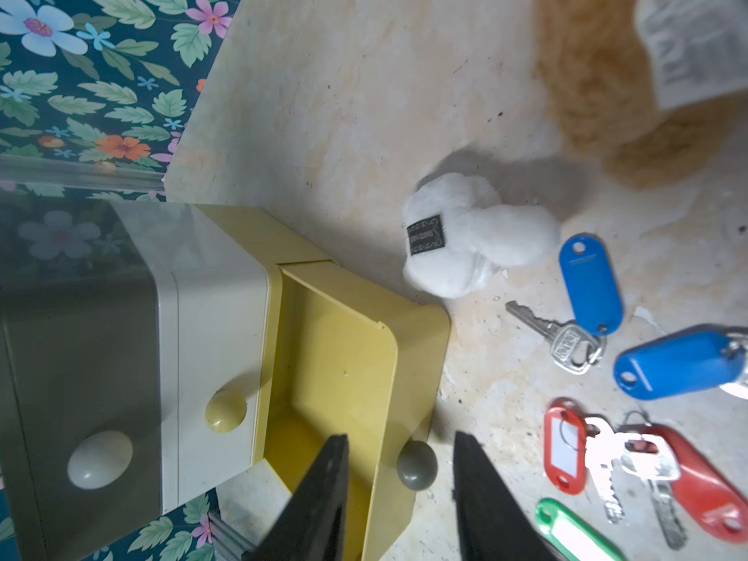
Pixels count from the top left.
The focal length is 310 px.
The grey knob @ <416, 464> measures 2.7 cm across.
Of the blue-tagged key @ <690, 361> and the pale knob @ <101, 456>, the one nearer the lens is the blue-tagged key.
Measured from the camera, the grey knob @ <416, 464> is 21.2 cm away.
